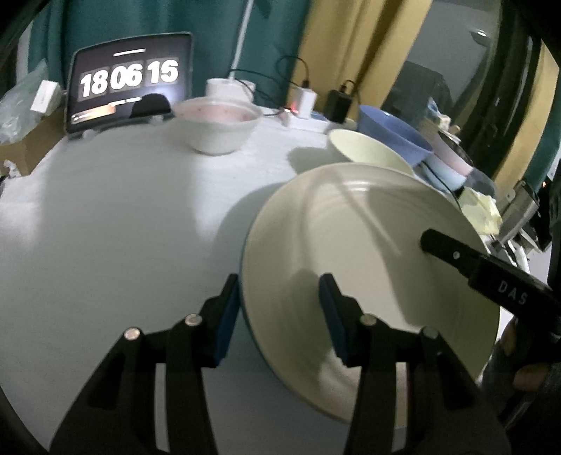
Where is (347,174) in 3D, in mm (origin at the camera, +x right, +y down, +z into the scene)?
(59, -44, 176)

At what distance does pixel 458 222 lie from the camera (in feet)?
0.473

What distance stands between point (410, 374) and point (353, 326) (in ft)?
0.106

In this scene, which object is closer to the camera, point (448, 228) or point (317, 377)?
point (317, 377)

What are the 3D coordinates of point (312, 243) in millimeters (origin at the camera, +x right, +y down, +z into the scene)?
(23, 12, 147)

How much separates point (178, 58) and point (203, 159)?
0.235 m

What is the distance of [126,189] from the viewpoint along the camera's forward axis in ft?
0.613

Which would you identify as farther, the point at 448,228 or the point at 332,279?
the point at 448,228

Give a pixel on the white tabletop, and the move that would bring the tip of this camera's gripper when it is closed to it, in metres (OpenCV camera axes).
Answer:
(116,224), offset (-0.149, -0.037, 0.025)

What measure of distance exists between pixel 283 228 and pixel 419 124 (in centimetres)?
59.2

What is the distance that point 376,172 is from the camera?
0.577 feet

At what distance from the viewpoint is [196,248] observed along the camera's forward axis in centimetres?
16.4

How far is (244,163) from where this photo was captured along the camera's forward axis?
0.872 feet

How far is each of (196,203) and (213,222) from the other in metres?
0.030

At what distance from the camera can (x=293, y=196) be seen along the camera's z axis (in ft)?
0.502

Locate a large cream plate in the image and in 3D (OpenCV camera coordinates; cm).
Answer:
(368, 265), at (6.5, 2.9, 14.5)

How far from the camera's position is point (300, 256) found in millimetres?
137

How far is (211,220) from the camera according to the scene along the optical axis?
0.188 m

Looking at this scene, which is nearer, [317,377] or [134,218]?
[317,377]
